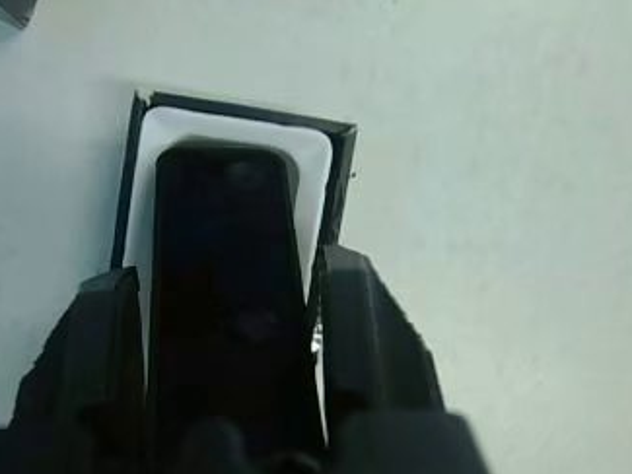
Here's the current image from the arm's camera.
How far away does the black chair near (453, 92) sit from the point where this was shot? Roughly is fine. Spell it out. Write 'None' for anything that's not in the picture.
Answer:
None
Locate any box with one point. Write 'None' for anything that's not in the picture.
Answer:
(146, 152)
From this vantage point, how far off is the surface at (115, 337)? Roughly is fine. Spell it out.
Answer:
Eight centimetres
